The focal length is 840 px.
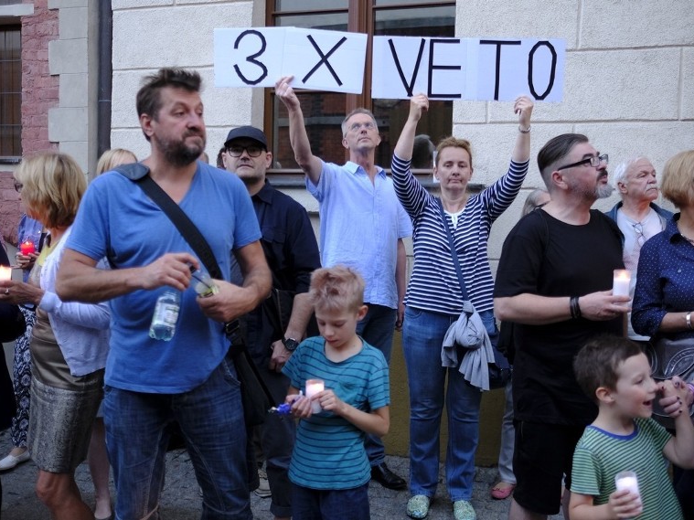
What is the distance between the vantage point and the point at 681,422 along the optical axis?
2874 mm

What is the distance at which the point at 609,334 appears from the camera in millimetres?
3215

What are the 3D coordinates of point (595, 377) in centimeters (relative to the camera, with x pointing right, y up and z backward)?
(87, -41, -292)

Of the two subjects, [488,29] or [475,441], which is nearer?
[475,441]

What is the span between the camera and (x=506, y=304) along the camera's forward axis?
3.32 metres

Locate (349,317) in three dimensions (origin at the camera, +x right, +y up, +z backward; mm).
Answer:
(11, -223, -3250)

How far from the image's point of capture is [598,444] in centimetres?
286

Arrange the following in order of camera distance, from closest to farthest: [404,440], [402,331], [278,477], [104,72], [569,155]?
[569,155]
[278,477]
[402,331]
[404,440]
[104,72]

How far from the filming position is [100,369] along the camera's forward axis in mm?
3869

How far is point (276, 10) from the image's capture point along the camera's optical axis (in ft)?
22.1

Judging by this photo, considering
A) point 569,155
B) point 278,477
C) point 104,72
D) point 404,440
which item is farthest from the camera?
point 104,72

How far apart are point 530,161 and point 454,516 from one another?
7.93 feet

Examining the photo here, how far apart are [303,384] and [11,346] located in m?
4.70

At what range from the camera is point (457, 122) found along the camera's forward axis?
5.92 meters

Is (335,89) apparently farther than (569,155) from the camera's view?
Yes

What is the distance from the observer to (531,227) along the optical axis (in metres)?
3.33

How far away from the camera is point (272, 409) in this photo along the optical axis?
3.14 metres

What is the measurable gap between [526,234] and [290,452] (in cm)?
160

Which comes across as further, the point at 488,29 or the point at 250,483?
the point at 488,29

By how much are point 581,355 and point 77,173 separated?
246 centimetres

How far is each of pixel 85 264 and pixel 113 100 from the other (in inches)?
178

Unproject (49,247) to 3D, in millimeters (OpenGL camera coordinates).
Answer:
(-1405, 61, -4004)

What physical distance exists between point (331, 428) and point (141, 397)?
2.39 feet
